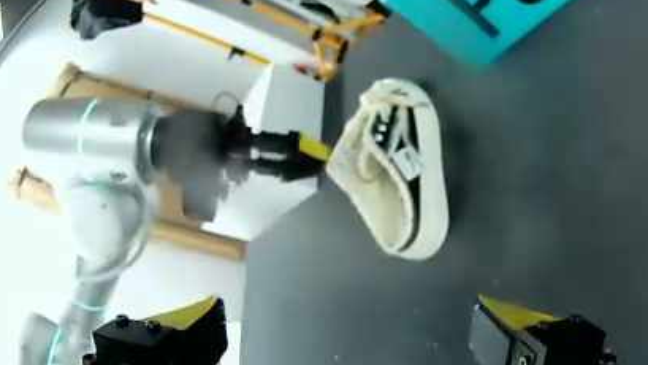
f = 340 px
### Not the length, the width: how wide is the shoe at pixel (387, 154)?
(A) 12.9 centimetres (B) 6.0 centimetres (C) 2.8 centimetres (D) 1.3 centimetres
A

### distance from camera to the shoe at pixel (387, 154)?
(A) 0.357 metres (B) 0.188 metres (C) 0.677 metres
A

